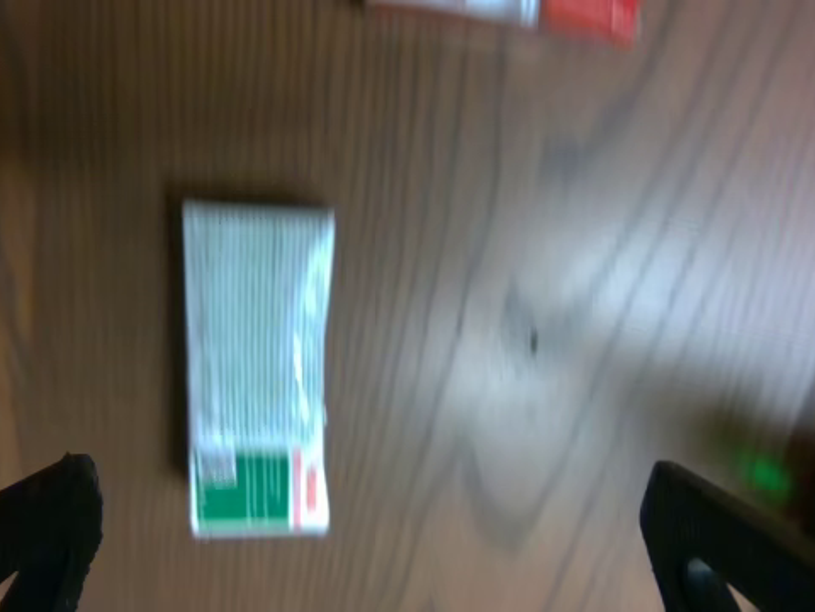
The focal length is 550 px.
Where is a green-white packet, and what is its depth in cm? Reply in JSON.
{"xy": [257, 368], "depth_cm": 18.8}
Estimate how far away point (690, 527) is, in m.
0.082
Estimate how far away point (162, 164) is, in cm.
19.4
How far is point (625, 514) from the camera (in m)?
0.268
